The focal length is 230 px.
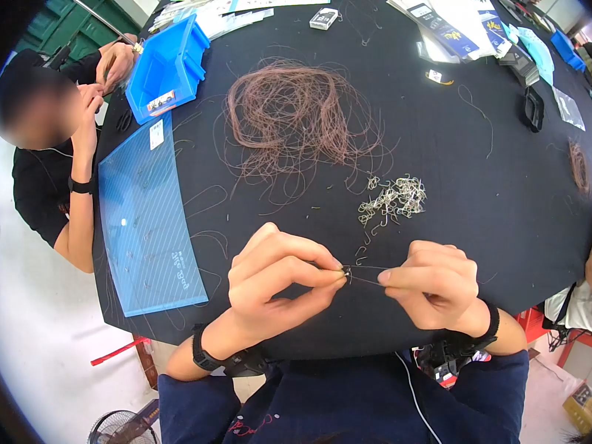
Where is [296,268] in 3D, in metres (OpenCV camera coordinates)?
(0.000, 0.030, 0.142)

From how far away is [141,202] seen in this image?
30.8cm

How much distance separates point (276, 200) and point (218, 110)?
0.17 meters

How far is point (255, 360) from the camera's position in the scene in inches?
9.66

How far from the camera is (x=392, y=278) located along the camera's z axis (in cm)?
13.5

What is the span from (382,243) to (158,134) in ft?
1.26

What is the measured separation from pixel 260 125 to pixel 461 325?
1.119 ft

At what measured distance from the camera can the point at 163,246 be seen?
300 mm

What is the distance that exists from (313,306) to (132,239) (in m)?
0.33

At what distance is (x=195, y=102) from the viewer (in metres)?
0.31

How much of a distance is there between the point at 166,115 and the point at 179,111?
2.9cm

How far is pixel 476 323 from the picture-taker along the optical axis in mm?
164

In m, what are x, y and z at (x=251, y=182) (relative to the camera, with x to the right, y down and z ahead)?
(-0.056, -0.050, 0.280)

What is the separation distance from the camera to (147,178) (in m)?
0.31

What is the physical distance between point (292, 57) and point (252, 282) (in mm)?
327

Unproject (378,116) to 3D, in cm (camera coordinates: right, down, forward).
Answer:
(10.6, -13.9, 26.0)

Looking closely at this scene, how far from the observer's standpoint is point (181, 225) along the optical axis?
0.975 feet

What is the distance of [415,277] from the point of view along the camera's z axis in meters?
0.12

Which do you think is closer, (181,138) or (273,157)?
(273,157)

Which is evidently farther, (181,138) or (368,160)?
(181,138)
